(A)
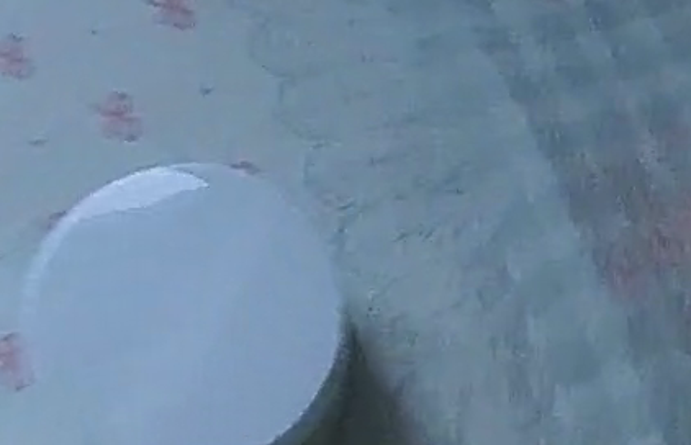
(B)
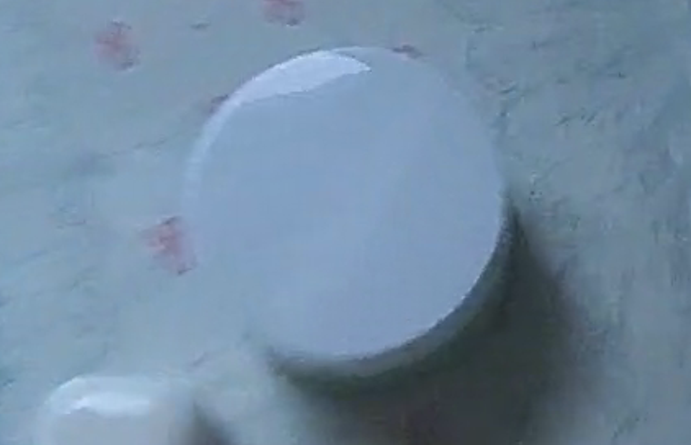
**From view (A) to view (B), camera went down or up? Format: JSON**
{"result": "down"}

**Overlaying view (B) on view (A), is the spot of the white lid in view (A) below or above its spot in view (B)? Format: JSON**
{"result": "below"}

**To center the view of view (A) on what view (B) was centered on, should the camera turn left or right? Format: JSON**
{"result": "left"}

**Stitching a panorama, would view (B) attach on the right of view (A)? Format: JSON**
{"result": "no"}

